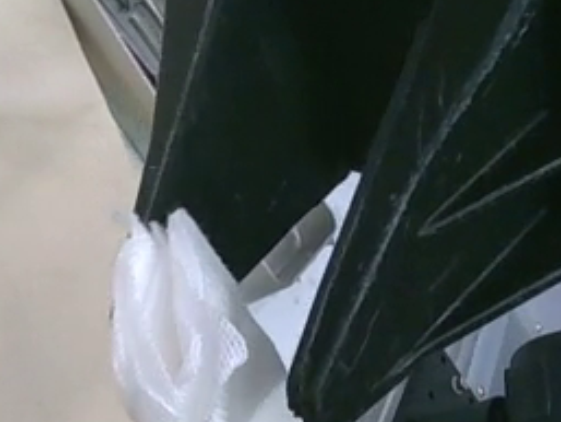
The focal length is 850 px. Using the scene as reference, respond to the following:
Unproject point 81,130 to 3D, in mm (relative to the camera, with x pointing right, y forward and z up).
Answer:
(-94, 410, 37)

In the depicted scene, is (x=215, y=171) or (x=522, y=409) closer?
(x=215, y=171)

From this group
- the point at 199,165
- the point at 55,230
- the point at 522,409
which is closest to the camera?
the point at 199,165

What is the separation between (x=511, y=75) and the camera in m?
0.15

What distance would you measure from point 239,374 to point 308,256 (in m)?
0.35

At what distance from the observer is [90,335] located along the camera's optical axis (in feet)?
1.19

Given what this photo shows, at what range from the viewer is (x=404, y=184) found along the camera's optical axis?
0.443 feet

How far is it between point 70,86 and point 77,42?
0.03m

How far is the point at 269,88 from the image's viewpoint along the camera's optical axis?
184 millimetres

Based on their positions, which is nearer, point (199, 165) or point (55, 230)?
point (199, 165)

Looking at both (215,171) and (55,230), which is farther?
(55,230)

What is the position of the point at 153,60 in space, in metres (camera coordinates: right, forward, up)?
(-0.066, 0.454, 0.076)

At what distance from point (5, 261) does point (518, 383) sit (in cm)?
28.0

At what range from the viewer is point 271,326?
468 millimetres

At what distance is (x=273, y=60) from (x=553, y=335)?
33.5 centimetres

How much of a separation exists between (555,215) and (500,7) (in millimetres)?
52

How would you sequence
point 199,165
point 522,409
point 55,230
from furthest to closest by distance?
point 522,409, point 55,230, point 199,165

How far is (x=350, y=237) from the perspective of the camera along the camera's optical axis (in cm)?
13.7

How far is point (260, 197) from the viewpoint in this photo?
0.19m

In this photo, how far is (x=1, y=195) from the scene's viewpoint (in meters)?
0.36

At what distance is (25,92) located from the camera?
39.2cm

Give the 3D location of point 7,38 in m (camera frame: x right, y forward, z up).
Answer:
(-0.124, 0.398, 0.077)
